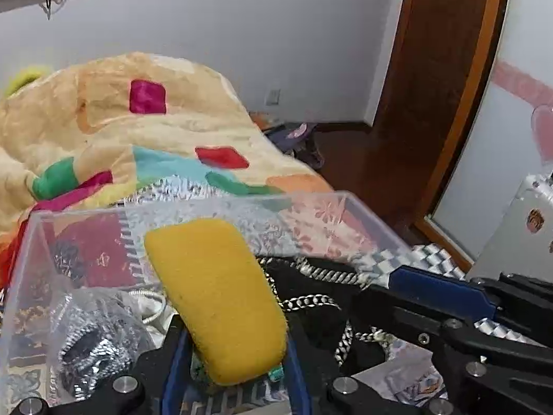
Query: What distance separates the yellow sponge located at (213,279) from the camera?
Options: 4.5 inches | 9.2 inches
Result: 4.5 inches
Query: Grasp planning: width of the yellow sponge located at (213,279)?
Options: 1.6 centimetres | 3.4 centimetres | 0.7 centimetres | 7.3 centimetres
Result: 3.4 centimetres
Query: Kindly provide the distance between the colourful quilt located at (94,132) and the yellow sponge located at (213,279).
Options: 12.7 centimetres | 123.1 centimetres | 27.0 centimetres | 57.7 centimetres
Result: 57.7 centimetres
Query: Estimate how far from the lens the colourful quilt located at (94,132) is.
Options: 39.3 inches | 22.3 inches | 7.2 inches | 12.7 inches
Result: 22.3 inches
